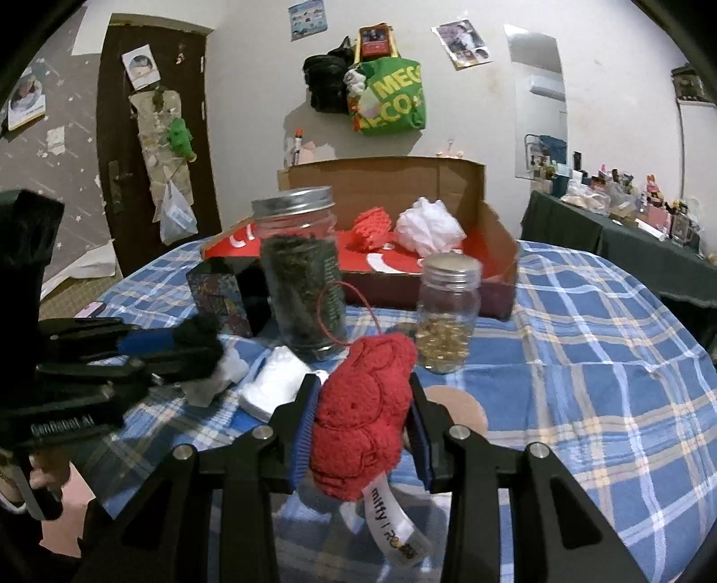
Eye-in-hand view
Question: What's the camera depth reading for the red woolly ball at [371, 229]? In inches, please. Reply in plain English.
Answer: 14.6 inches from the camera.

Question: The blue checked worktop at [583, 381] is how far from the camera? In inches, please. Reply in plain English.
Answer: It's 6.0 inches away.

